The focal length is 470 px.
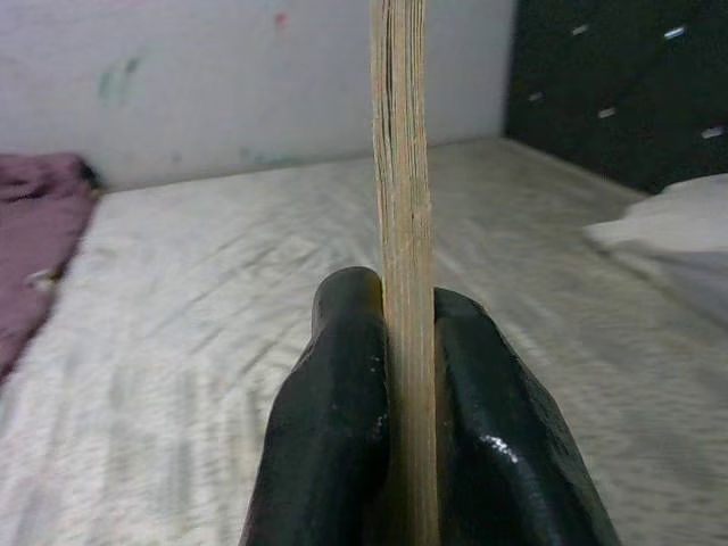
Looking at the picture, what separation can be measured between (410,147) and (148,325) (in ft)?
2.497

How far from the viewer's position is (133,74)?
116.9 centimetres

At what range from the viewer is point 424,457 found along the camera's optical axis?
0.229 feet

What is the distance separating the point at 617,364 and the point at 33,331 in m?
0.882

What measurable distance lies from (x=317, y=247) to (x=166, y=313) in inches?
12.42

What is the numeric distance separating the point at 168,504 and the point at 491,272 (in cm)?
61.6

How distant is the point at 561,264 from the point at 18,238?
1.097 meters

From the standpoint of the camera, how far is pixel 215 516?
0.464 meters

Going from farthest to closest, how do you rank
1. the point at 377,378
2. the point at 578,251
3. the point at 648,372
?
1. the point at 578,251
2. the point at 648,372
3. the point at 377,378

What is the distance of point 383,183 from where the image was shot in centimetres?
7.9

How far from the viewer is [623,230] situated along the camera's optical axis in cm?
83.1

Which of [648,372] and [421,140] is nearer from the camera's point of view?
[421,140]

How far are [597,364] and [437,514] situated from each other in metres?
0.646

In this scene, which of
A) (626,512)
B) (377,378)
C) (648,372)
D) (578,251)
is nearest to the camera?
(377,378)

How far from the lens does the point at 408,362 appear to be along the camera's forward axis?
72 millimetres

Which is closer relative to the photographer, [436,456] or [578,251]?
[436,456]

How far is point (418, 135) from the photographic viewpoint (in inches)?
3.08

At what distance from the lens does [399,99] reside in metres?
0.078

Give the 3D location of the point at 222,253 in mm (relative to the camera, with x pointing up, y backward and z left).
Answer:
(38, -938, 291)

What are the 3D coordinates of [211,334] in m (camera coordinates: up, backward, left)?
(-0.099, -0.714, 0.240)

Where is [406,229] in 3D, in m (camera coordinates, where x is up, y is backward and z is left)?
(0.007, -0.076, -0.007)

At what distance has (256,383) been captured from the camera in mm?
622

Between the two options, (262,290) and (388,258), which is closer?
(388,258)
